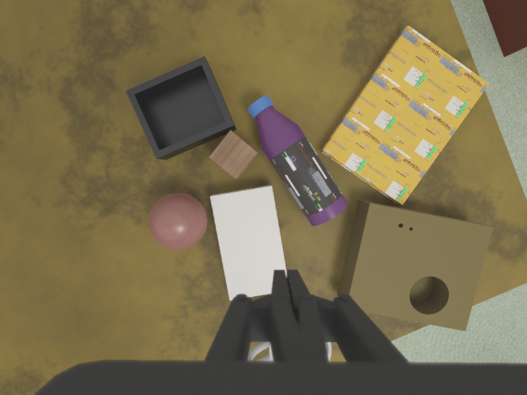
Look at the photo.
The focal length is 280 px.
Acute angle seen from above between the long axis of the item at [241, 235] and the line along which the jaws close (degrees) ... 80
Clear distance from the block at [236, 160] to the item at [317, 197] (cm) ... 0.7
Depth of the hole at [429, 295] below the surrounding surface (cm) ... 3.3
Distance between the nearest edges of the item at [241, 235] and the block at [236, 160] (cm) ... 1.5
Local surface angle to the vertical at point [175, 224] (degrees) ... 79
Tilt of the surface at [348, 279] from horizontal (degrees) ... 90
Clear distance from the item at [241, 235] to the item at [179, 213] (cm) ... 0.8
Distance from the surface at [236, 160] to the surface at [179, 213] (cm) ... 9.0
